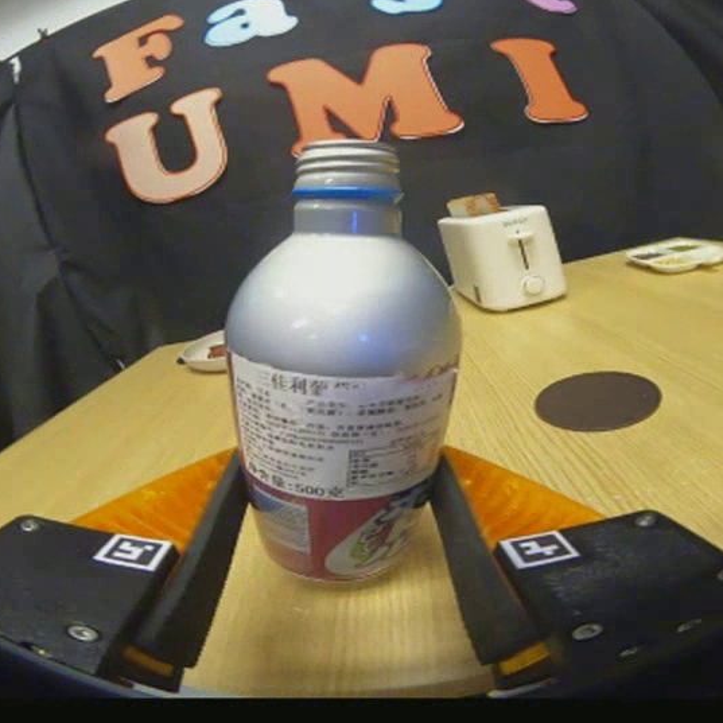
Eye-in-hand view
Which side should I shove the dark round coaster at (591,403) from, right or left, so it slides out of the frame across the closer side edge?
left

If you read the image row by row starting at the top edge, which of the bottle at (341,325) or the white paper label at (341,436) comes up first?
the bottle

